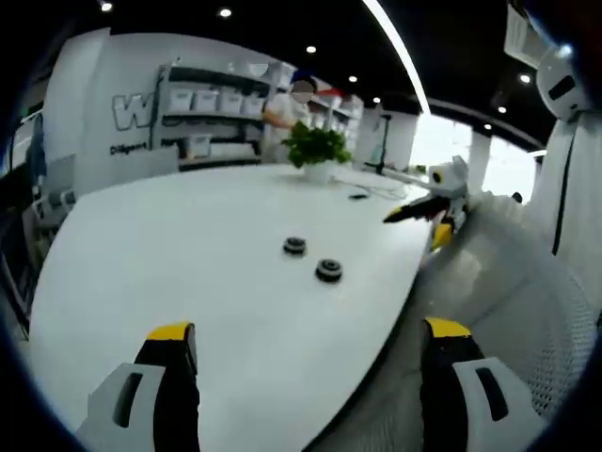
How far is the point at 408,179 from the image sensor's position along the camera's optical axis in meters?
2.985

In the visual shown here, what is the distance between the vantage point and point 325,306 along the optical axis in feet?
0.839

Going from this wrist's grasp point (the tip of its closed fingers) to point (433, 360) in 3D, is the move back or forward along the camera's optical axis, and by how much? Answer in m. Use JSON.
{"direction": "back", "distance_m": 0.050}

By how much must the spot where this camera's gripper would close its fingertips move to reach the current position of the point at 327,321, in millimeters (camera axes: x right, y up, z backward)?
(24, -55, -117)

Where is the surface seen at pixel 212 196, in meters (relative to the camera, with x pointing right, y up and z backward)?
(-0.313, 0.116, -0.608)

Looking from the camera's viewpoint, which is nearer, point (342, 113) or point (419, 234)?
point (419, 234)

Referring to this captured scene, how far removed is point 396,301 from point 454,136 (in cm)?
549.7

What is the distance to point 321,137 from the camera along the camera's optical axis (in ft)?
2.852

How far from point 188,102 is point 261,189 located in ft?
5.771

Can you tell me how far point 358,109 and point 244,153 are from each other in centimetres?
328.6

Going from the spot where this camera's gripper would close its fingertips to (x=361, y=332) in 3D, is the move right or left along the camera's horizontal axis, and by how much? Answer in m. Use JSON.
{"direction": "right", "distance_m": 0.065}

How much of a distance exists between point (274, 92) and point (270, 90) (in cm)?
6.0

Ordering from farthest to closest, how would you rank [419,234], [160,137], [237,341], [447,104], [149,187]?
[447,104] > [160,137] > [149,187] > [419,234] > [237,341]

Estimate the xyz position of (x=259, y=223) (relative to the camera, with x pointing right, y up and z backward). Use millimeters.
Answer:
(-112, 18, -467)

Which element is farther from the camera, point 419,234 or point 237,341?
point 419,234

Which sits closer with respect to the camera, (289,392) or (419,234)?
(289,392)

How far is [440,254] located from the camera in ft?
1.137

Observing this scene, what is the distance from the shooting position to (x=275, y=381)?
0.150 metres

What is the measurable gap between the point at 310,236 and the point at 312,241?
2.3 centimetres

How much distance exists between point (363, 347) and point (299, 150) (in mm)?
895

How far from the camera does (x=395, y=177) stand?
3.102 m

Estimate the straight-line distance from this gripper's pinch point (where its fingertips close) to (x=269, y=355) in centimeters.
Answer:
10.3

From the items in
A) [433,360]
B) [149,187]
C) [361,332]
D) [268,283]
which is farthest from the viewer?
[149,187]

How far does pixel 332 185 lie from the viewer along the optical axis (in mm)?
1005

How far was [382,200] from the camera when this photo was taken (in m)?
0.875

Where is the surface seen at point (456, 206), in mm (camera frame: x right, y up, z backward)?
(291, 48, -305)

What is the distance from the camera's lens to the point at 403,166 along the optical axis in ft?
14.878
